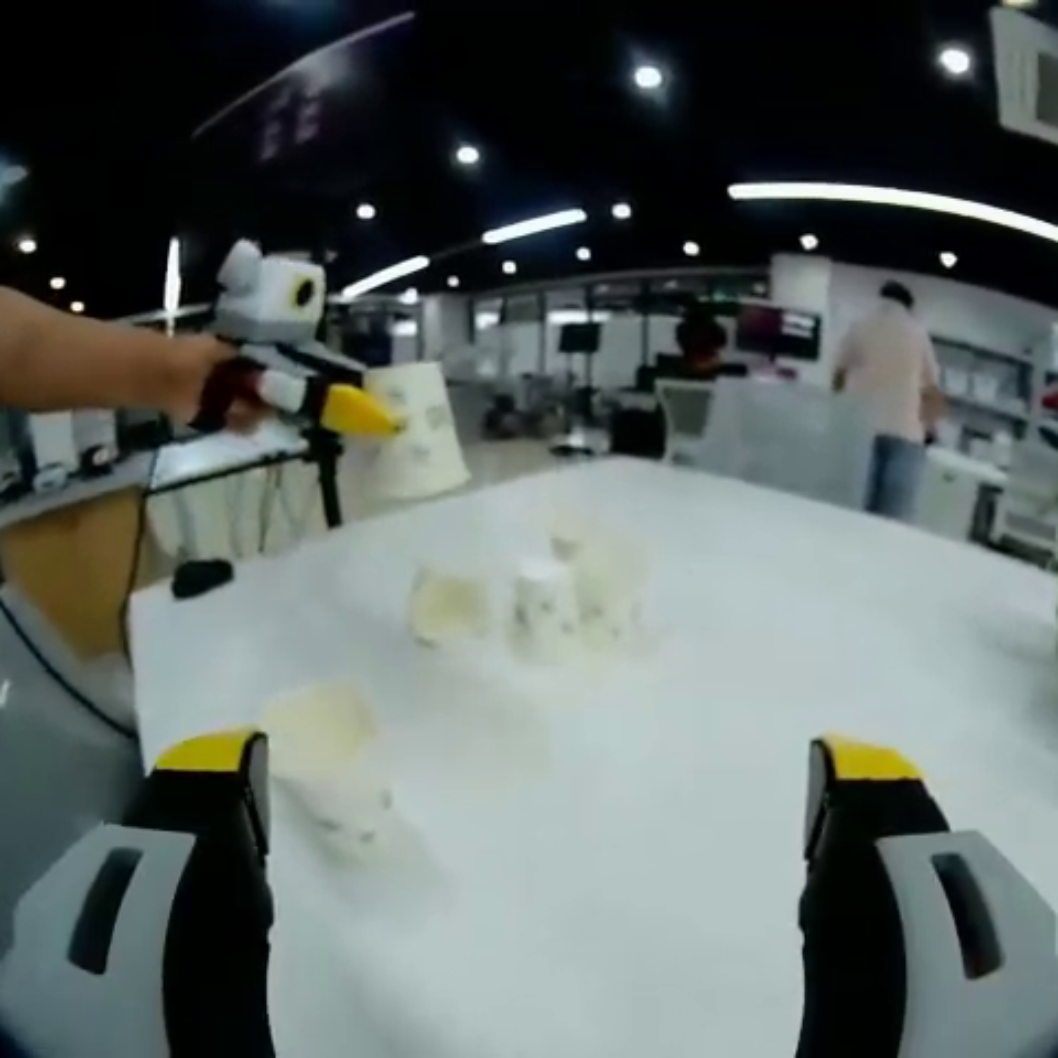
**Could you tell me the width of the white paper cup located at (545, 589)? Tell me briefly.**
The breadth of the white paper cup located at (545, 589) is about 5.5 centimetres.

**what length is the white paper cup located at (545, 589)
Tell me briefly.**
The length of the white paper cup located at (545, 589) is about 8.8 centimetres.

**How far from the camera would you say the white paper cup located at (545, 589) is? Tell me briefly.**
The white paper cup located at (545, 589) appears at a camera distance of 38.3 centimetres.

